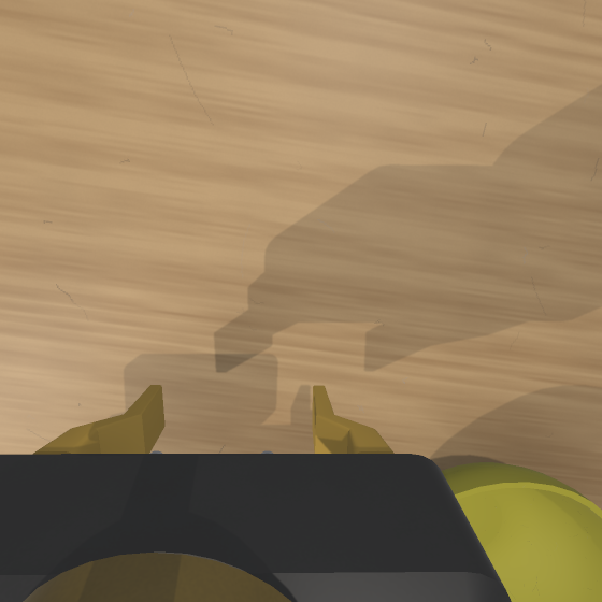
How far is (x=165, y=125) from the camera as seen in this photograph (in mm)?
179

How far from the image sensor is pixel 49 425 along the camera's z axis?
21.6 cm

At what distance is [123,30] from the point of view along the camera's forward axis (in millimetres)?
169

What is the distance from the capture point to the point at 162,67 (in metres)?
0.173

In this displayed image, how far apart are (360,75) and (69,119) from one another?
130 millimetres

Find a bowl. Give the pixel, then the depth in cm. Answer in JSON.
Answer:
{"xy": [532, 531], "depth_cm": 23.4}

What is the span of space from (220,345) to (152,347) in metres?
0.035

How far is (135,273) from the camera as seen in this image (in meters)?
0.196

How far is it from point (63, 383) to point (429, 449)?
20.2cm

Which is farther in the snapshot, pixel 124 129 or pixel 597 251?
pixel 597 251

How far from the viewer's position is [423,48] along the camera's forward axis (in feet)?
0.574

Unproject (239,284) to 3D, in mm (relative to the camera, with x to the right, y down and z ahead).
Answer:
(-31, -8, 199)

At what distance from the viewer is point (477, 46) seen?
0.576 ft

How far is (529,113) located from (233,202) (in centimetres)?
14.1

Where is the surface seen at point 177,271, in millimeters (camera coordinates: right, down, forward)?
(-60, -14, 197)

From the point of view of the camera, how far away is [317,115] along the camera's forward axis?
0.181m

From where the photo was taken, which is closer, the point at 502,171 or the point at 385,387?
the point at 502,171
